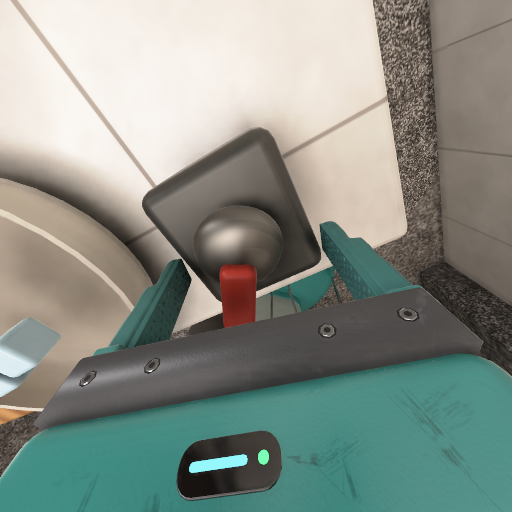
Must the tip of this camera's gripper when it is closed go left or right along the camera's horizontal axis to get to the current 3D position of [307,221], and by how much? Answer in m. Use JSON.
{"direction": "right", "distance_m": 0.036}

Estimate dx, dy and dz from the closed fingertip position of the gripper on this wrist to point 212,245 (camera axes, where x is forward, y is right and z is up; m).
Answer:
(-0.041, -0.020, 0.004)

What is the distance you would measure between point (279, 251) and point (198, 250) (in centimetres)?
4.5

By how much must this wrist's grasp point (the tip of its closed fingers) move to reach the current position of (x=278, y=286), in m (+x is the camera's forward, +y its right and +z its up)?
(0.130, 0.033, -0.042)

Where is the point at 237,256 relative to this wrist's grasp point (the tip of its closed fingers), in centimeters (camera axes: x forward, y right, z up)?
(-4.0, -0.7, -0.2)

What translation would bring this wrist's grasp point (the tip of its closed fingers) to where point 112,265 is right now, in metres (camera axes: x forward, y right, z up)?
(0.035, -0.122, -0.010)

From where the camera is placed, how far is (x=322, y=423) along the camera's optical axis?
4.0 centimetres

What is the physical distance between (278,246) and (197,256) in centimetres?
4.5

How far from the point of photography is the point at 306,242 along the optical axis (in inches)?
5.60

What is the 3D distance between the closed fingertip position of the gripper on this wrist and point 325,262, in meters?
0.144

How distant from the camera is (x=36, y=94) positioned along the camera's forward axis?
17.1 cm

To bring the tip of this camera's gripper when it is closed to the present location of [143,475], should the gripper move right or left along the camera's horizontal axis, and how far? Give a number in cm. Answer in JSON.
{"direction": "left", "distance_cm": 1.8}

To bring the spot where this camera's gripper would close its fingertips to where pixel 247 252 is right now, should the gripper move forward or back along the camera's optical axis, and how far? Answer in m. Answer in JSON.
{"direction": "back", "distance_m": 0.041}

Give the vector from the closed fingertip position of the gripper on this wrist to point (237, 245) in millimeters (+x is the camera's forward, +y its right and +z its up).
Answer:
(-43, -6, 3)

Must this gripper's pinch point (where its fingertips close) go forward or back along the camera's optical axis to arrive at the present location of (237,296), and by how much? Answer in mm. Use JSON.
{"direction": "back", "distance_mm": 35}

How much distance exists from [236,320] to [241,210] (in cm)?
6.4

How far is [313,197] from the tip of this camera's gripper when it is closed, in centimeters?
11.1

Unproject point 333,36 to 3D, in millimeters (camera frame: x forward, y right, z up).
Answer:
(161, 58, 164)

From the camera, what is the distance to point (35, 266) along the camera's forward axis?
0.242 meters

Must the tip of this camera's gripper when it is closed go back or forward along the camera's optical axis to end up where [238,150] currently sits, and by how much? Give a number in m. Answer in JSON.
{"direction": "back", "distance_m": 0.040}
